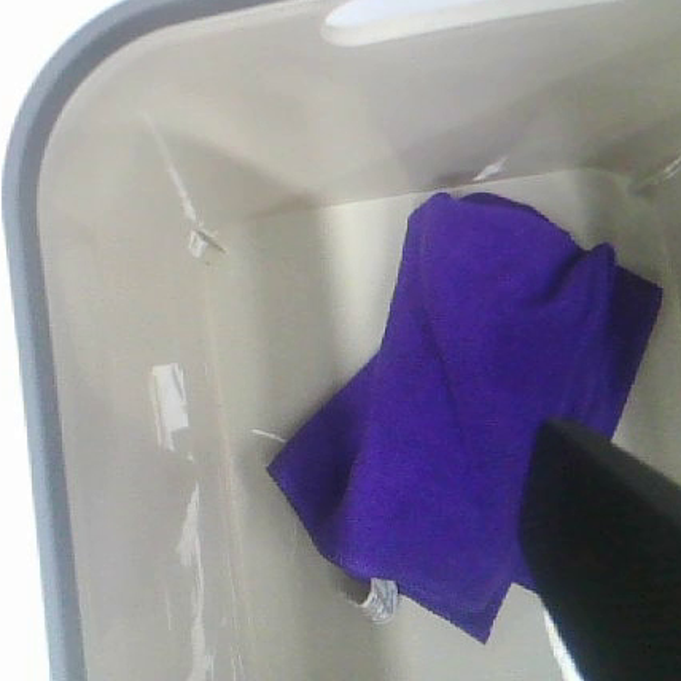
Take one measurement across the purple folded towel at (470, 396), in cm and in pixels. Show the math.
Physical span ≈ 16.6 cm
Opposite edges: (372, 578), (561, 228)
Apparent span = sqrt((561 - 372)^2 + (578 - 228)^2) = 398 px
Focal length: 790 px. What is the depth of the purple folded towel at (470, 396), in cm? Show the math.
Depth = focal length * physical span / apparent span = 790 * 16.6 / 398 = 32.9 cm
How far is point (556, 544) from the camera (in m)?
0.112
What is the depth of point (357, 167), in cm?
32.4
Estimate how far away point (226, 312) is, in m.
0.373
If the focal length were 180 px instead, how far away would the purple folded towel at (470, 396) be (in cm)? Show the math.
Depth = focal length * physical span / apparent span = 180 * 16.6 / 398 = 7.5 cm
